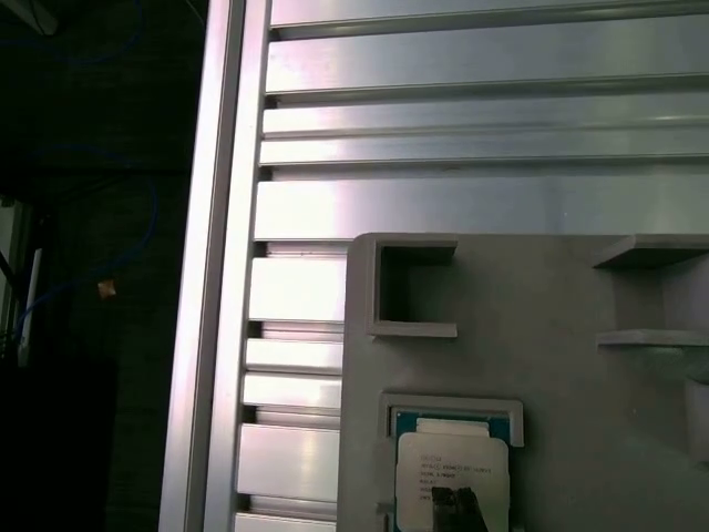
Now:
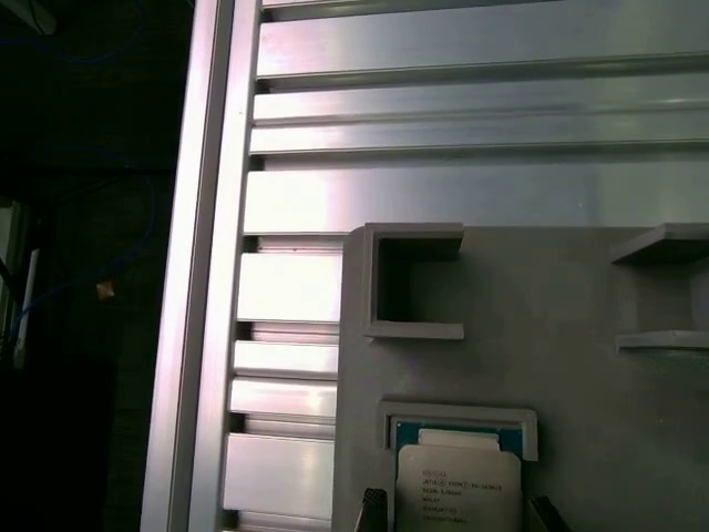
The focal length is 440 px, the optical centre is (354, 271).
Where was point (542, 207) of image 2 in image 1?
[530, 216]
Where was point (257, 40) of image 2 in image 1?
[266, 58]
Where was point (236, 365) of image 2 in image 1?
[248, 361]
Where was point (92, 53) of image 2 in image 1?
[93, 54]
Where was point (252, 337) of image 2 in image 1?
[262, 335]
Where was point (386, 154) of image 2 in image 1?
[386, 166]
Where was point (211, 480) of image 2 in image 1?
[225, 467]
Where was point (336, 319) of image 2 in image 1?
[340, 319]
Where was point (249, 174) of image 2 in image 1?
[260, 184]
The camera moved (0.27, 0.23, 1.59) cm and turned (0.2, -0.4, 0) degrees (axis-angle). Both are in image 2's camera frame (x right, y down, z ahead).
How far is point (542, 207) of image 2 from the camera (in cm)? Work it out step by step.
Same point in image 1: (530, 216)
Lens distortion: small
Corrected for the turn = (530, 216) rotated by (-0.2, 0.4, 0) degrees = (533, 217)
Shift in y = 217 − 207 = 10 px
Pixels from centre = 217 − 271 = -54 px
Depth = (focal length × move down − pixels from centre × move ahead) ÷ shift = (440 × 0.23 − (-54) × 1.59) ÷ 10 = (101.2 − (-85.86)) ÷ 10 = 187.06 ÷ 10 = 18.7 cm
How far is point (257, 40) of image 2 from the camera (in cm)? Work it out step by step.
Same point in image 1: (266, 58)
Lens distortion: small
Corrected for the turn = (266, 58) rotated by (-0.2, 0.4, 0) degrees = (269, 60)
Shift in y = 60 − 40 = 20 px
Pixels from centre = 60 − 271 = -211 px
Depth = (focal length × move down − pixels from centre × move ahead) ÷ shift = (440 × 0.23 − (-211) × 1.59) ÷ 20 = (101.2 − (-335.49)) ÷ 20 = 436.69 ÷ 20 = 21.8 cm
